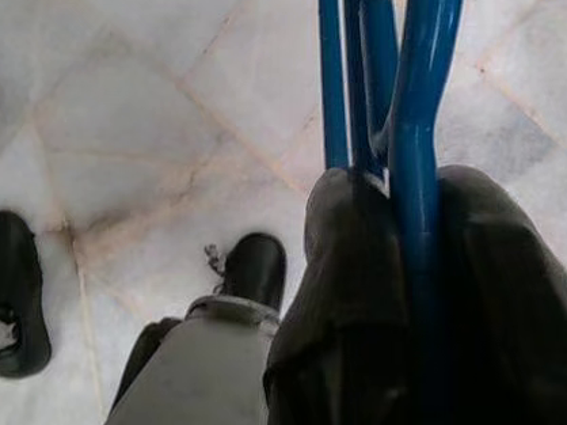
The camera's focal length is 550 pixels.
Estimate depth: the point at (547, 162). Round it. 64 centimeters, roughly.
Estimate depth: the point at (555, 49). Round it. 62 centimeters, roughly.
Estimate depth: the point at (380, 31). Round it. 12 centimeters, roughly.
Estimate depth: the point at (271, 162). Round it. 64 centimeters, roughly.
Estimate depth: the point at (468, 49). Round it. 63 centimeters, roughly.
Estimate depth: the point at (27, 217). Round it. 66 centimeters, roughly.
